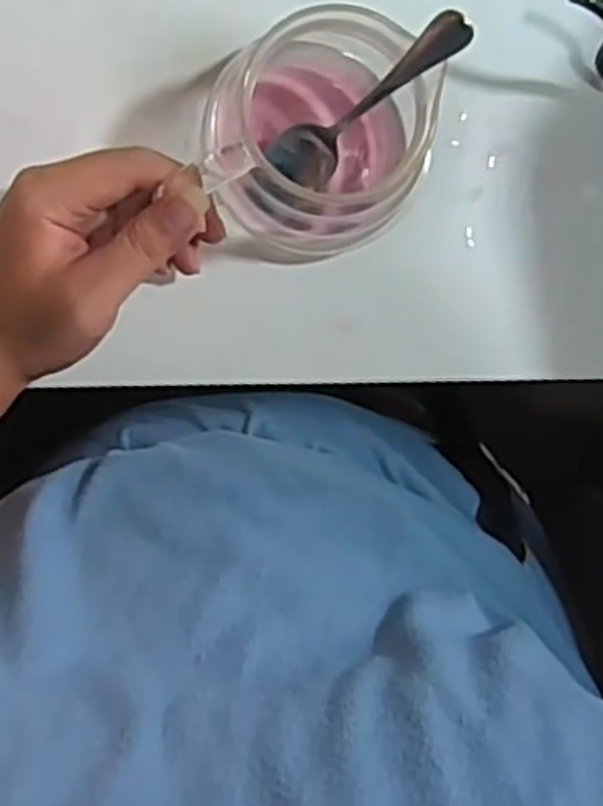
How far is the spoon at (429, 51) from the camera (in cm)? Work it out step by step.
Edges: (285, 178), (453, 9)
Actual size across the view ≈ 10.1 cm
Size in pixels = √((453 - 285)² + (178 - 9)²) = 238 px
Focal length ≈ 900 px
Distance from the camera = focal length · actual size / size in pixels = 900 · 10.1 / 238 = 38.2 cm
